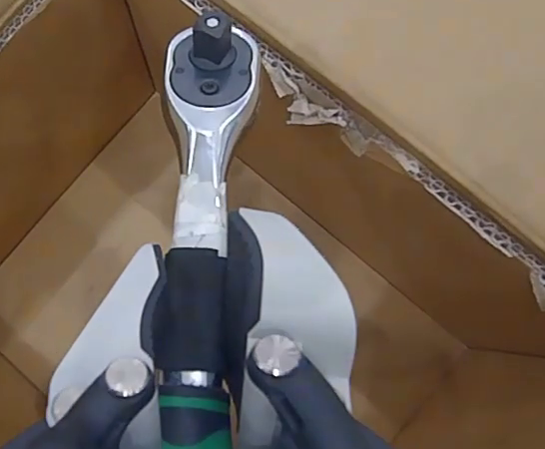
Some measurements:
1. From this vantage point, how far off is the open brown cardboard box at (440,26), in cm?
Estimated at 20.3 centimetres.
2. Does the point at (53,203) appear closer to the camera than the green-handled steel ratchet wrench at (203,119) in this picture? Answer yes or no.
No
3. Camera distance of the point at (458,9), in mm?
Around 203 millimetres.
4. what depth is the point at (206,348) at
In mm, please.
It's 109 millimetres away.
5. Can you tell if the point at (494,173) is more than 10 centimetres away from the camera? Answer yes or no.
Yes
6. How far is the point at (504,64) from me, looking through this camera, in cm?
Roughly 20.2 centimetres.
